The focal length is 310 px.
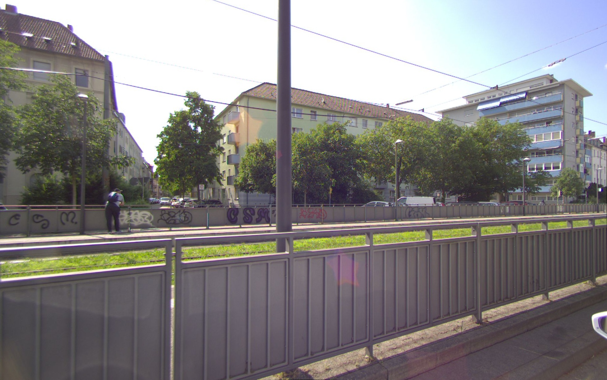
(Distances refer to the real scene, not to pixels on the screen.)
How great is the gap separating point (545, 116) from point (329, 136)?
54.2 m

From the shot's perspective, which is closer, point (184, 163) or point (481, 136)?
point (184, 163)

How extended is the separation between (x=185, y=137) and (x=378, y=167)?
24429 mm

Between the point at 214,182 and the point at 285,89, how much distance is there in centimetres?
5264

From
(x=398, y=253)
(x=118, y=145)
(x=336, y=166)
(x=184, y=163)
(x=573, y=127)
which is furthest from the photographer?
(x=573, y=127)

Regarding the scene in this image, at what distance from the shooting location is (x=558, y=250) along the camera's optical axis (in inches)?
163

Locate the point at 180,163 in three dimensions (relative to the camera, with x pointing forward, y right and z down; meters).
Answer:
(39.97, -16.15, -3.57)

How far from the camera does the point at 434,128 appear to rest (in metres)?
40.3

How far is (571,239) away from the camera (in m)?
4.31

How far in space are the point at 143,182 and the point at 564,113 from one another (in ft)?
237

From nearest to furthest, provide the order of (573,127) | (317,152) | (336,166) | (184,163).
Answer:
(317,152)
(336,166)
(184,163)
(573,127)

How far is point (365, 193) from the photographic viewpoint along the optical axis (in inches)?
1291

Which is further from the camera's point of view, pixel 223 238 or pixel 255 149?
pixel 255 149

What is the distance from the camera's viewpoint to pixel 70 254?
8388 millimetres

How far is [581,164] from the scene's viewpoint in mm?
68539

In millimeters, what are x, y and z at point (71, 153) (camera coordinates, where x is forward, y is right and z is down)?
(16560, -12465, -1984)

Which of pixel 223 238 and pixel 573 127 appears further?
pixel 573 127

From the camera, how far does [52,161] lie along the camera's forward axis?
17.0m

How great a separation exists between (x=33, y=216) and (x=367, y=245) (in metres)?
10.9

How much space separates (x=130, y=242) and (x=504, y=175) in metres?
44.3

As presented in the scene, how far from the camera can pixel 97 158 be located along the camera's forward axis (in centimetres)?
1822

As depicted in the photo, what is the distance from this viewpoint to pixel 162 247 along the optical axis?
934 centimetres

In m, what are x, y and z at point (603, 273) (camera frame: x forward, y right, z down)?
(5.11, 4.88, 1.28)
